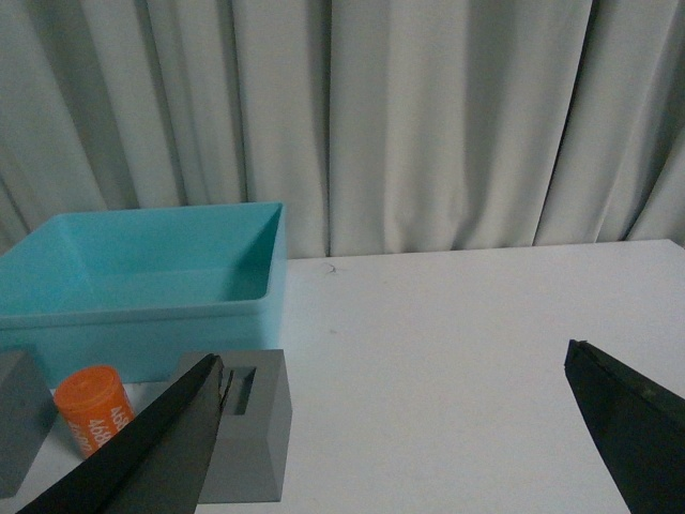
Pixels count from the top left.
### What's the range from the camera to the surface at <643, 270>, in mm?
610 millimetres

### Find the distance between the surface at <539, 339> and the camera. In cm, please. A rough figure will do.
49 centimetres

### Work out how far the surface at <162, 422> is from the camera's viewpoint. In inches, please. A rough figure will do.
3 inches

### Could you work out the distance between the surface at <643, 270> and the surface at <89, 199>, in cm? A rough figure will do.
79 centimetres

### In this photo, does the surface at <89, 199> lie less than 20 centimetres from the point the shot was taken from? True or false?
false

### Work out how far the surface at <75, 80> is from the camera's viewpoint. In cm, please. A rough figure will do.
52 centimetres

